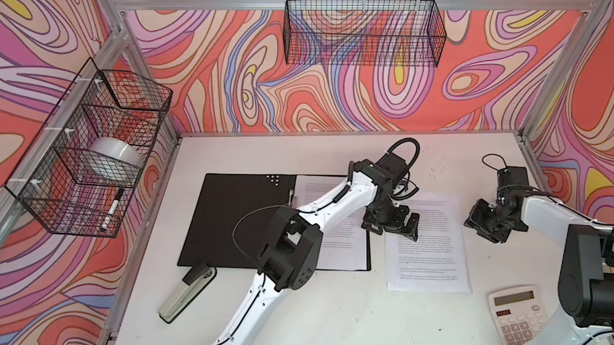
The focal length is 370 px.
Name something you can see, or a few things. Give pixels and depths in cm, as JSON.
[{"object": "black silver stapler", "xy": [181, 298], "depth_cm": 84.6}]
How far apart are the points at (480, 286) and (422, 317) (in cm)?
17.0
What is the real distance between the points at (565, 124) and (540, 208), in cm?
56.2
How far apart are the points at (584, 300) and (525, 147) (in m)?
0.888
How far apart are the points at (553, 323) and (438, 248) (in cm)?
37.8
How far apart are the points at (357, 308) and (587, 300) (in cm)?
50.0
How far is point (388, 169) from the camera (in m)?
0.835
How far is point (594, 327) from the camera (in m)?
0.519
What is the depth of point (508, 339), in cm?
81.0
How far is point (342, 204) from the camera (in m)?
0.678
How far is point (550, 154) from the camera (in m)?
1.156
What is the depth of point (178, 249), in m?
0.957
